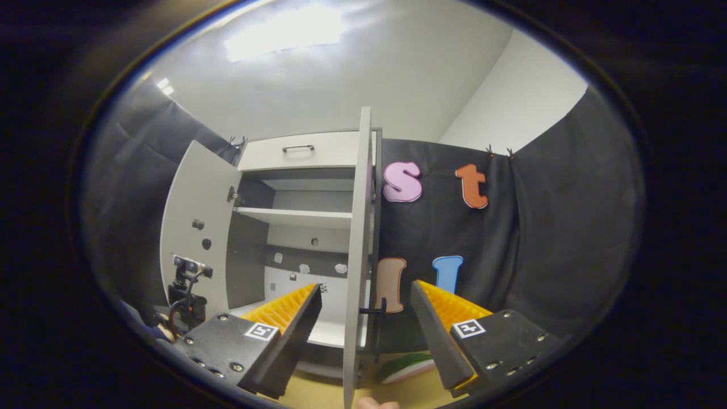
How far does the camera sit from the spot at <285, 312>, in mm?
92 mm

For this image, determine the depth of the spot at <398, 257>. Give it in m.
0.76 m

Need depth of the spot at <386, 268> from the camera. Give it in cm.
75 cm

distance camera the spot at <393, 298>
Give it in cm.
71 cm

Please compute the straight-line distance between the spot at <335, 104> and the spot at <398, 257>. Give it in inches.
75 in

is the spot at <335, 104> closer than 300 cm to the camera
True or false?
true

